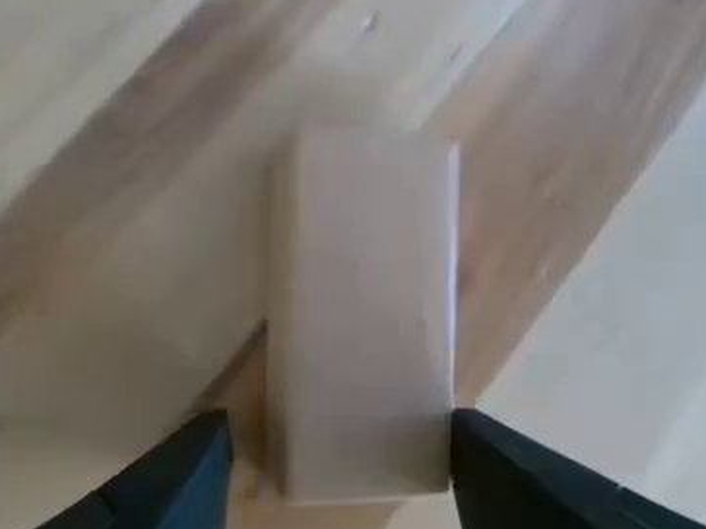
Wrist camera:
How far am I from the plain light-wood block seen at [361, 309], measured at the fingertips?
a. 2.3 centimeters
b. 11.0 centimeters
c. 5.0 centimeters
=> a.
